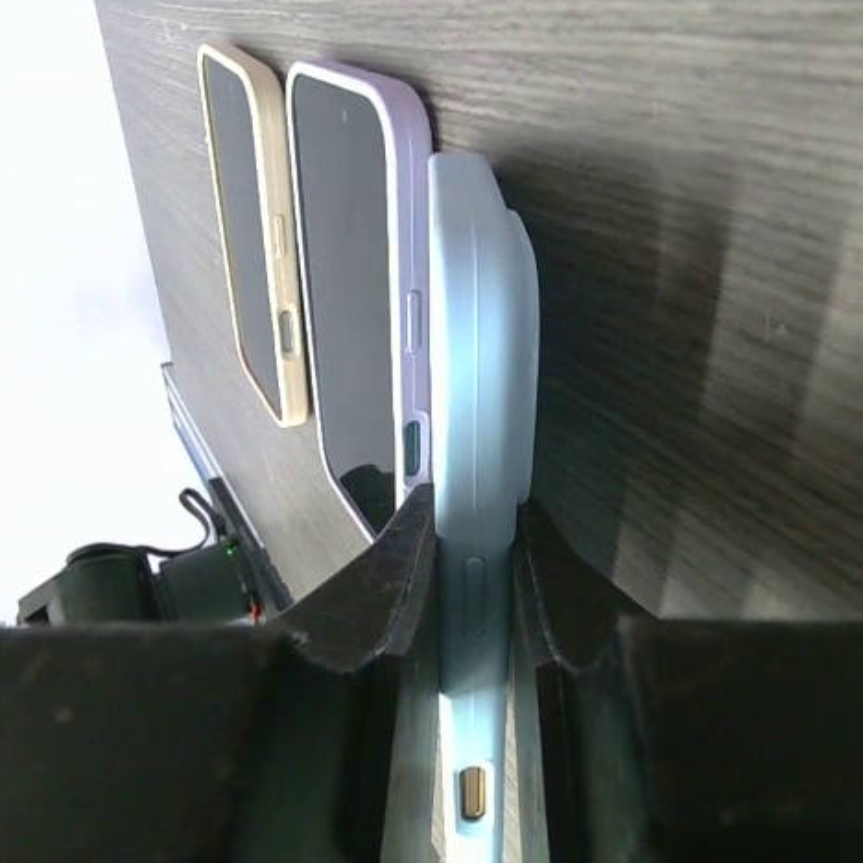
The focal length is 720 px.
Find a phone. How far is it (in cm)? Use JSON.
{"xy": [240, 87], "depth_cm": 25.4}
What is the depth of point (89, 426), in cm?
75.1
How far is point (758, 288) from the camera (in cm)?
10.6
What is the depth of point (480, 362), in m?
0.096
